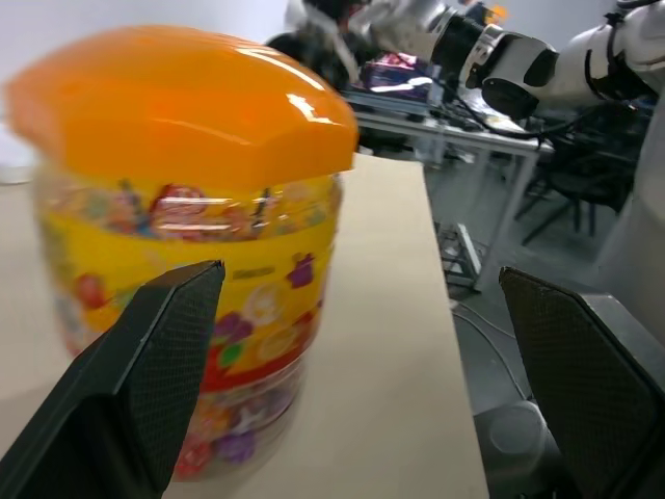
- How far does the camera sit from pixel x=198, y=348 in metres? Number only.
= 0.085
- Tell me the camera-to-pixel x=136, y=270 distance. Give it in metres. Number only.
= 0.139
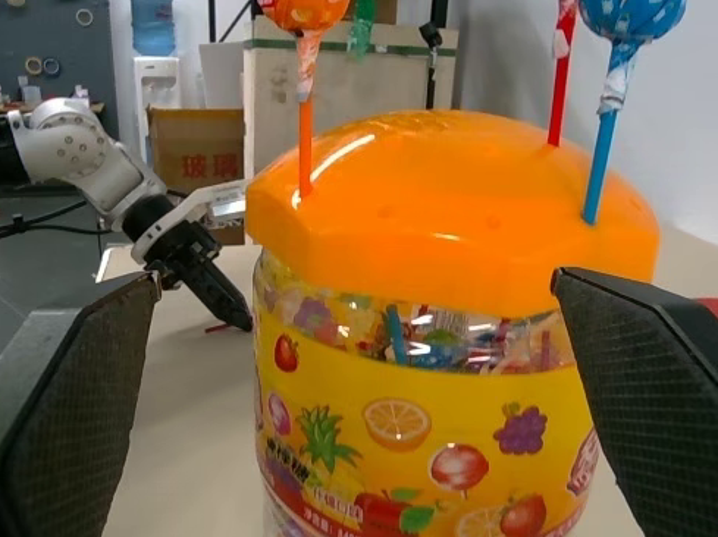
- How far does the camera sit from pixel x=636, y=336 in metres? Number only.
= 0.080
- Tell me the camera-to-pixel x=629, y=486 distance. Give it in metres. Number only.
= 0.082
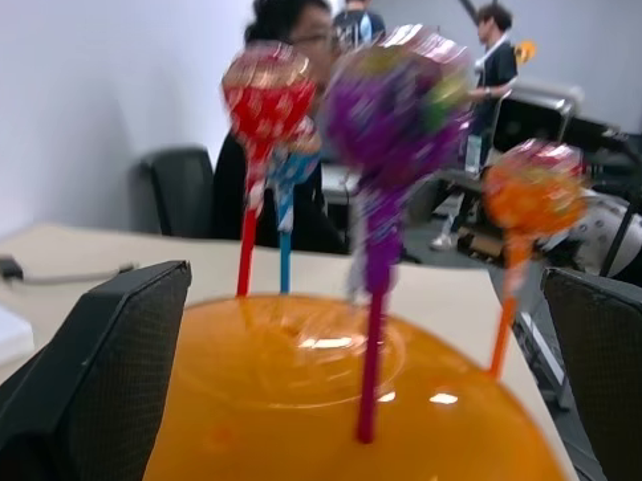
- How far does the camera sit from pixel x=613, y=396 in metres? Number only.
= 0.078
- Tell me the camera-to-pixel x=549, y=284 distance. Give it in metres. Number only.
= 0.107
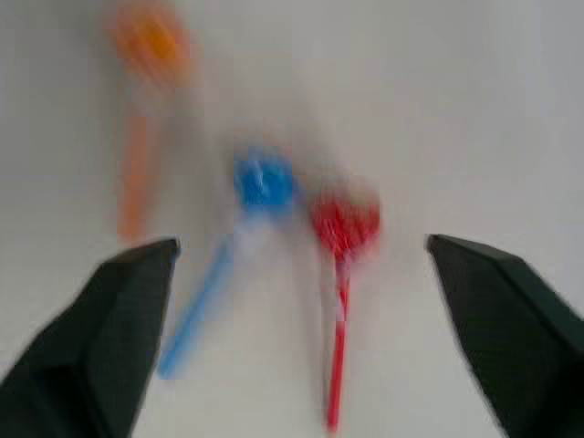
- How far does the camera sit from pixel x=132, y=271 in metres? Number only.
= 0.073
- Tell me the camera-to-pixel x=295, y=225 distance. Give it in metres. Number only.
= 0.144
